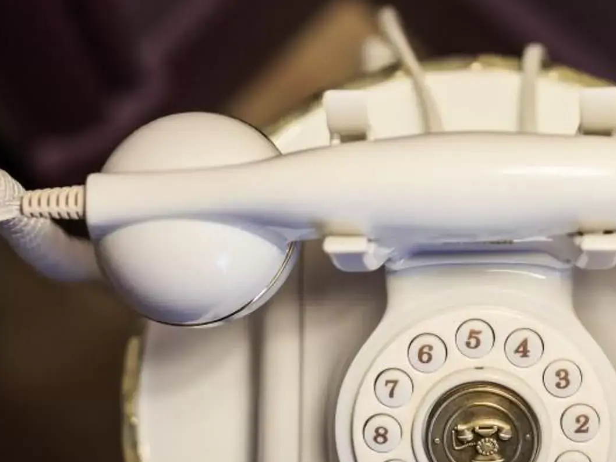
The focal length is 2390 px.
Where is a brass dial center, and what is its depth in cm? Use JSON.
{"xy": [481, 435], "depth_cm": 73.5}
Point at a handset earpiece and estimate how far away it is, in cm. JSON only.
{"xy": [192, 245], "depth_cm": 68.6}
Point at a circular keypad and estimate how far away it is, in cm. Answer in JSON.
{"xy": [483, 432], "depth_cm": 73.5}
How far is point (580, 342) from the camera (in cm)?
74.2
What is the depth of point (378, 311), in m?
0.766
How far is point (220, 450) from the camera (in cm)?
79.1
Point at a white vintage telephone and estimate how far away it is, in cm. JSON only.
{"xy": [466, 334], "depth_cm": 74.1}
